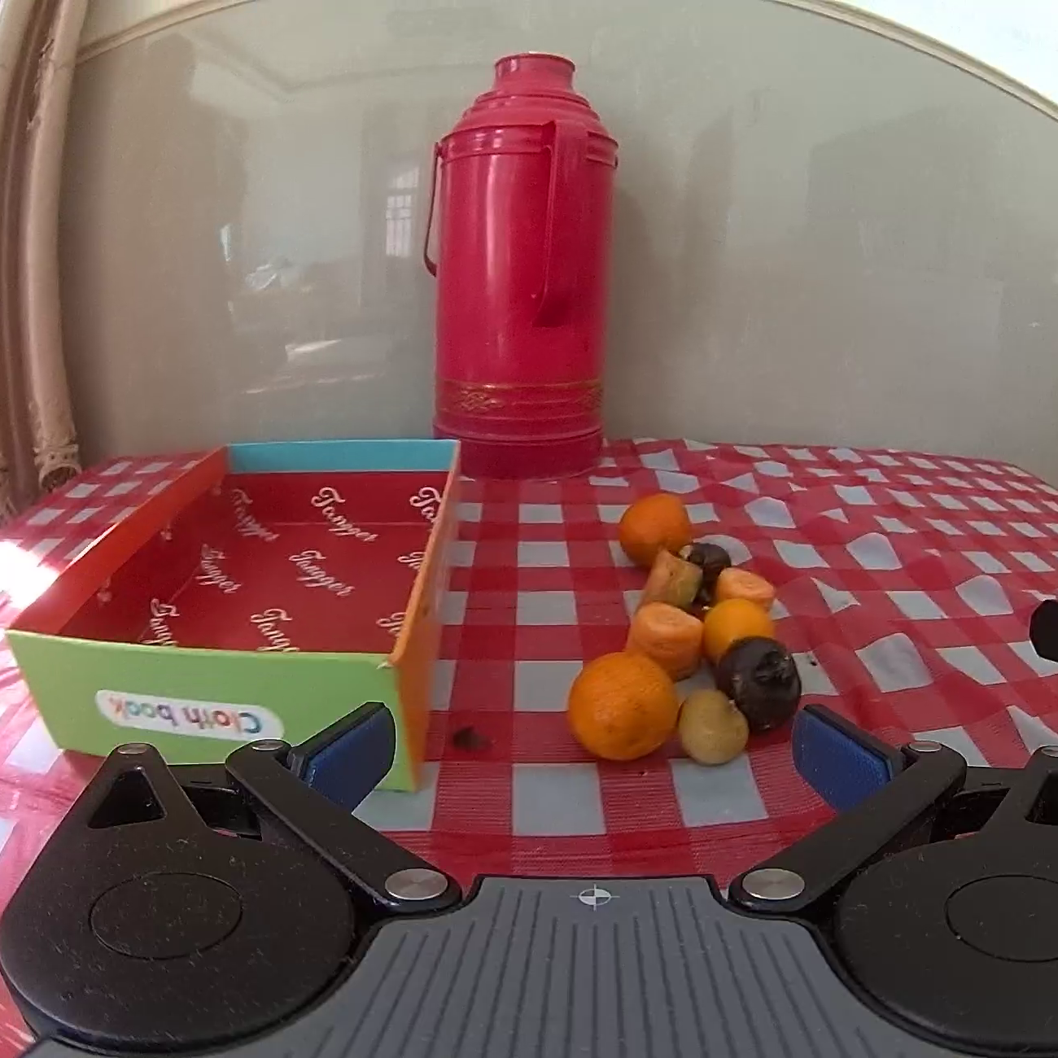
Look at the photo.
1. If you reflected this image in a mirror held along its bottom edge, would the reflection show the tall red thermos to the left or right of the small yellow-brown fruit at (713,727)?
left
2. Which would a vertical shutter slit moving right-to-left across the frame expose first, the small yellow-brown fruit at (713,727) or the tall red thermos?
the small yellow-brown fruit
